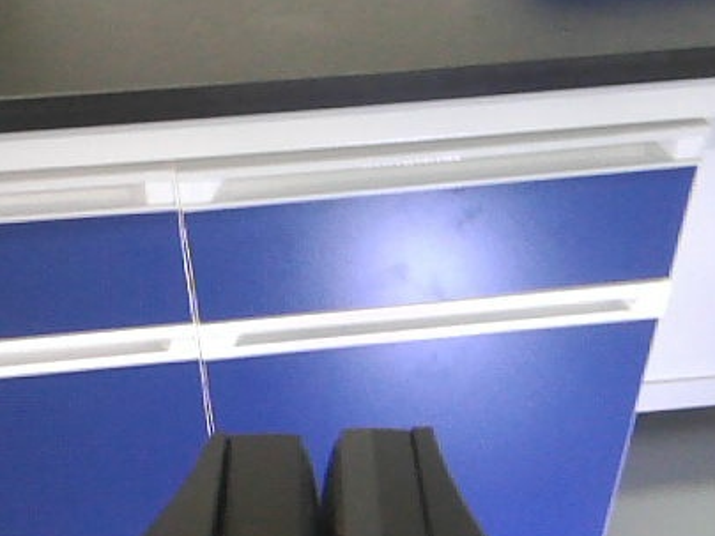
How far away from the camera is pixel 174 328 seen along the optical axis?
675mm

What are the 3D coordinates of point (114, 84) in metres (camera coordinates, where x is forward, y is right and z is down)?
(0.537, -0.151, -0.114)

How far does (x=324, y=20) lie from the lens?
2.038 feet

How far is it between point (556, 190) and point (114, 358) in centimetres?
36.4

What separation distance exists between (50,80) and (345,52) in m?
0.19

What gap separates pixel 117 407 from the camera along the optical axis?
709 millimetres

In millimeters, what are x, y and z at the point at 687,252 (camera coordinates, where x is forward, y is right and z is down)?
(1142, 421, -20)

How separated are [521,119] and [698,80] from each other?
0.379 ft

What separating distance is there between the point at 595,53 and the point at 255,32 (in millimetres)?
227

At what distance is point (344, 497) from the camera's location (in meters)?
0.10

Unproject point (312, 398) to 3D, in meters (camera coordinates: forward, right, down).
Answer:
(0.738, -0.038, 0.111)

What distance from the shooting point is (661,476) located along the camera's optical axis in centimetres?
124.3

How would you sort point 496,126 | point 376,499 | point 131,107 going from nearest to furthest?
1. point 376,499
2. point 131,107
3. point 496,126

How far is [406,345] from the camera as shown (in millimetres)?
720

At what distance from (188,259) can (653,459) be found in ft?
2.88

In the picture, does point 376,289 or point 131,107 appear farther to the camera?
point 376,289

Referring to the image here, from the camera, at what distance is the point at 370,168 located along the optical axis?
0.62 meters

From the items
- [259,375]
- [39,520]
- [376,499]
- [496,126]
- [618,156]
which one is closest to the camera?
[376,499]

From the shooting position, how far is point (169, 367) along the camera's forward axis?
27.32 inches

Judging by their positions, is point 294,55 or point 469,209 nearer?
point 294,55

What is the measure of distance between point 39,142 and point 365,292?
0.27 meters

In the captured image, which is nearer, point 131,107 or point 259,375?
point 131,107

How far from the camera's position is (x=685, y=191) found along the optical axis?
0.67 meters
